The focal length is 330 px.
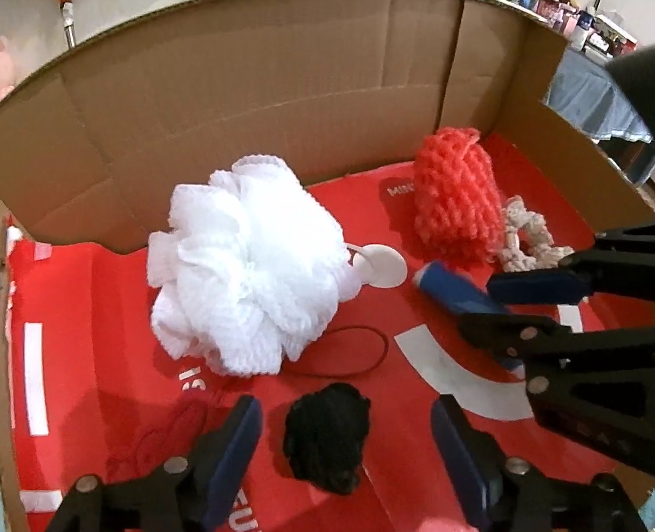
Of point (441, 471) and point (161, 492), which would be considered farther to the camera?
point (441, 471)

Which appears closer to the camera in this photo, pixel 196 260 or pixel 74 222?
pixel 196 260

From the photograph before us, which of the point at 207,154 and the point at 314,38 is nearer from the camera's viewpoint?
the point at 314,38

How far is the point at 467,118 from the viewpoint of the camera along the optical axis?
22.1cm

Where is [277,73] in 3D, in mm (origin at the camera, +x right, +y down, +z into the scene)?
(-27, -102, 152)

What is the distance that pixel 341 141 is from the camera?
206mm

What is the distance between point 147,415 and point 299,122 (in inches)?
7.11

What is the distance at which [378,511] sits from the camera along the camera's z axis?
0.11 m

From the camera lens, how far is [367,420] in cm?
11.9

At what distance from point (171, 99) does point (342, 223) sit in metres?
0.13

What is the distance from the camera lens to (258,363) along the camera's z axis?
11.5 cm

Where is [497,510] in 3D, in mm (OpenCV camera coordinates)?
(40, 55, 54)

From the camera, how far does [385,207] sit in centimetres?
21.7

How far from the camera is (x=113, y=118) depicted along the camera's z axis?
12.8 cm

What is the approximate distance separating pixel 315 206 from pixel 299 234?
0.064 ft

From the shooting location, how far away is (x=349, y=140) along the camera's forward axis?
20.7 centimetres

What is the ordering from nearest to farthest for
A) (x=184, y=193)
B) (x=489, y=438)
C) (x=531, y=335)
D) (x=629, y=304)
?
(x=489, y=438), (x=531, y=335), (x=184, y=193), (x=629, y=304)

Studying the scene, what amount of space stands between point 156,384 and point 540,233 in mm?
244

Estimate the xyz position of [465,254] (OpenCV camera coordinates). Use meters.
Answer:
(0.082, -0.009, 0.185)

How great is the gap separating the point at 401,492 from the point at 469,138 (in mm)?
190

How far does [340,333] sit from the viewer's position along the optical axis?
0.16m

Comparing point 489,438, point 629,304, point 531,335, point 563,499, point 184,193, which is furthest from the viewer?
point 629,304

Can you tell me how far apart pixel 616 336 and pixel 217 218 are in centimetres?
14.3
